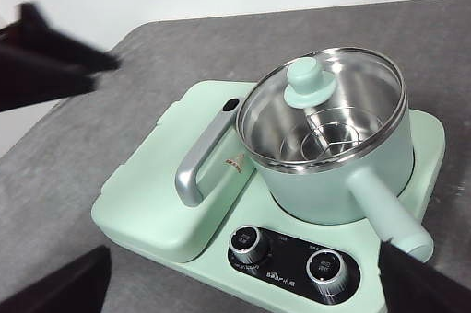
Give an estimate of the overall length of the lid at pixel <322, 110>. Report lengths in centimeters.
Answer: 15.4 centimetres
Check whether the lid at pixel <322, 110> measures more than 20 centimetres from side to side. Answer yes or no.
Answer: no
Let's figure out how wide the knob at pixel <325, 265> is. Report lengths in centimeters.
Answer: 3.2 centimetres
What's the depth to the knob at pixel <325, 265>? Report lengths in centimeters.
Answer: 35.4 centimetres
